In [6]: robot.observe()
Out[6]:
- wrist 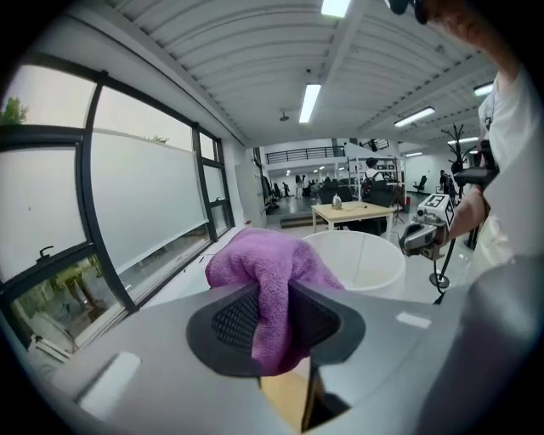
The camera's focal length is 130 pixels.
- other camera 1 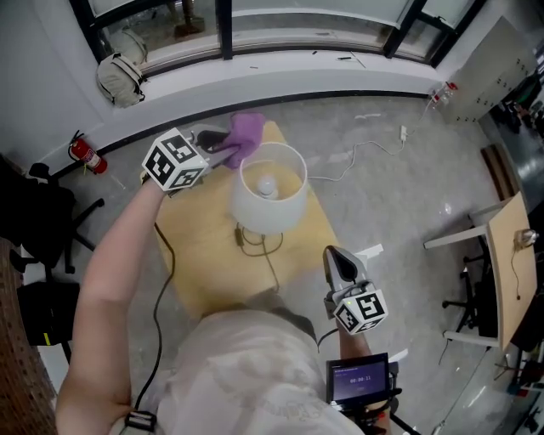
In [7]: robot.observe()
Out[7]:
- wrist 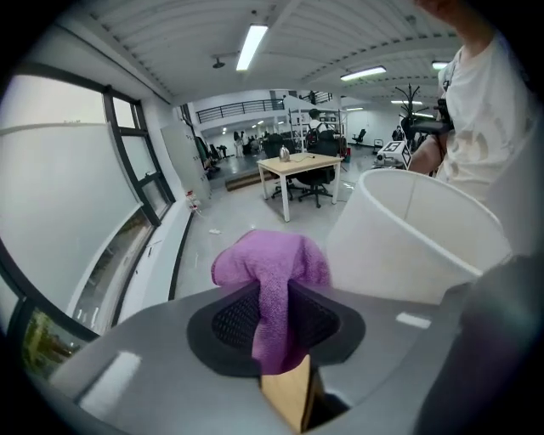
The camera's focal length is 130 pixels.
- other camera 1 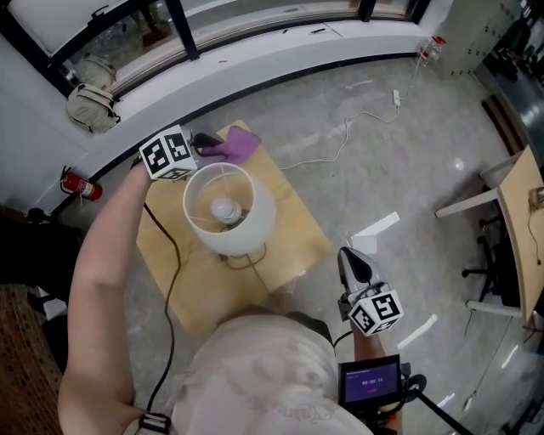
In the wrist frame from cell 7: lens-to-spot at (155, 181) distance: 1.9 m
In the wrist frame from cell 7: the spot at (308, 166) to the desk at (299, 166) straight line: 0.1 m
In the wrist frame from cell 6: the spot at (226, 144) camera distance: 2.8 m
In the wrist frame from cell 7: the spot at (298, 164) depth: 1.6 m
